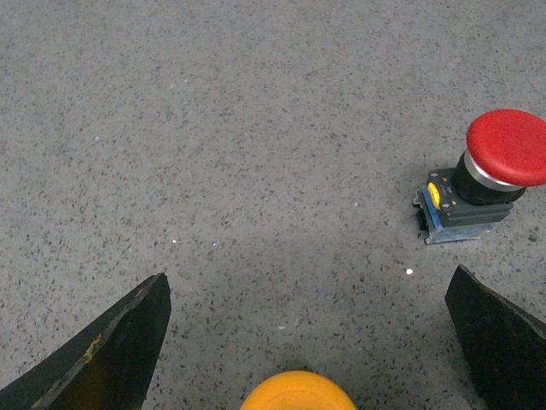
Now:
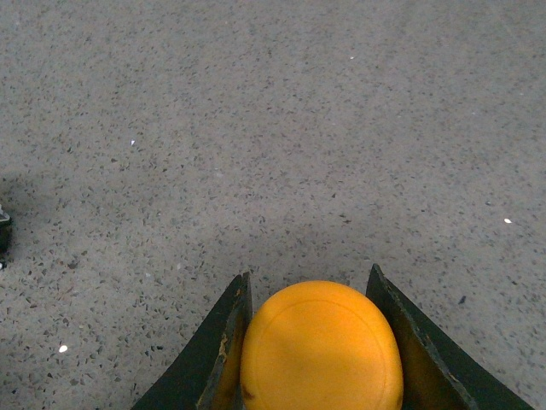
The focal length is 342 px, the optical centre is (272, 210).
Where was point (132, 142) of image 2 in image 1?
hidden
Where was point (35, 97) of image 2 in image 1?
[419, 95]
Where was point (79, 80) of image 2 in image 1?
[447, 79]
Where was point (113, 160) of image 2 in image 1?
hidden
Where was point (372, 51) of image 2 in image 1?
out of view
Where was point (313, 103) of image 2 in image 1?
out of view
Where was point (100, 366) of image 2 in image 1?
out of view
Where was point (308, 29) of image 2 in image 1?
out of view
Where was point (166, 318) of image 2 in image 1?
out of view
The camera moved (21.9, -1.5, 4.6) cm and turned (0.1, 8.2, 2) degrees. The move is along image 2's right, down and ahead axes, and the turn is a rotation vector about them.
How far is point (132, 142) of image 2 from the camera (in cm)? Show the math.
Match in image 1: hidden, so can't triangulate
Depth ≈ 20.5 cm
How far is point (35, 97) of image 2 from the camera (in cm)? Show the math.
Match in image 1: (419, 95)
Lens distortion: small
Without the rotation = (419, 95) rotated by (-0.1, -8.2, -2) degrees = (360, 97)
Parallax in x = 360 - 35 = 325 px
Pixels from centre = 360 - 272 = 88 px
Depth = (focal length × move right - pixels from centre × move ahead) / parallax = (342 × 21.9 - 88 × 4.6) / 325 = (7489.8 - 404.8) / 325 = 7085 / 325 = 21.8 cm
